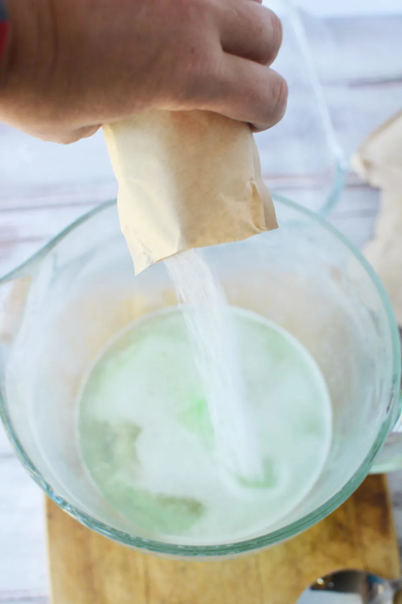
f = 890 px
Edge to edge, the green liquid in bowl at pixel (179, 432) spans 13.0cm.
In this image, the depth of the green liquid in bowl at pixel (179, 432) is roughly 45.7cm.
